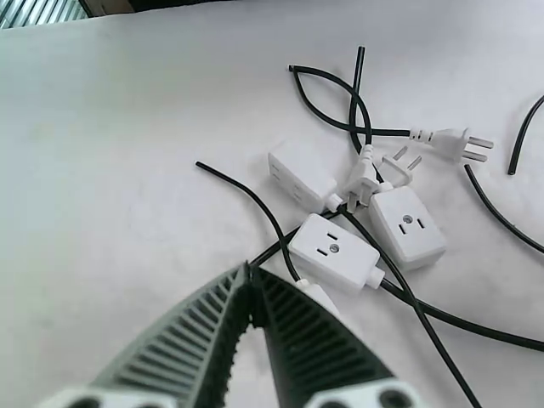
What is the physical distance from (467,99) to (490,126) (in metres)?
0.024

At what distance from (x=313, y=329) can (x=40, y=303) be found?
189 mm

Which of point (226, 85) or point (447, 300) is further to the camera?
point (226, 85)

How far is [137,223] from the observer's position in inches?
9.45

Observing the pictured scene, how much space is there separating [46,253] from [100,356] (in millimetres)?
74

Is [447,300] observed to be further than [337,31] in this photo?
No

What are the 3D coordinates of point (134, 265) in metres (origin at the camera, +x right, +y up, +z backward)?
(-0.077, -0.039, -0.229)

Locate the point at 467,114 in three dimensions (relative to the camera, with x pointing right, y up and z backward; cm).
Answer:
(13.3, 5.6, -25.4)

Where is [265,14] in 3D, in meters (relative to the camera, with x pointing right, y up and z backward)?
(0.001, 0.145, -0.304)

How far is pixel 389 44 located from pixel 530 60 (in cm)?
9.7

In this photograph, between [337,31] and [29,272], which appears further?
[337,31]

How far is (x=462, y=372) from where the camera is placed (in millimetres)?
193

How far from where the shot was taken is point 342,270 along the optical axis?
204 millimetres

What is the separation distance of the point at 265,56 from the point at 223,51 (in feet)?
0.108

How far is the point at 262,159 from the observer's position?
9.91 inches

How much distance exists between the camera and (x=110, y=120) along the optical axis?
0.274 meters

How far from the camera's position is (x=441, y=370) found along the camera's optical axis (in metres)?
0.194

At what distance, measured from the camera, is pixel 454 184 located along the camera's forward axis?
0.769 ft

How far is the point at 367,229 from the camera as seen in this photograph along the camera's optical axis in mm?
225

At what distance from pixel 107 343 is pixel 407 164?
0.667ft

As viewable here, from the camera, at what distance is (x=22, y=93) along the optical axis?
29.2 centimetres
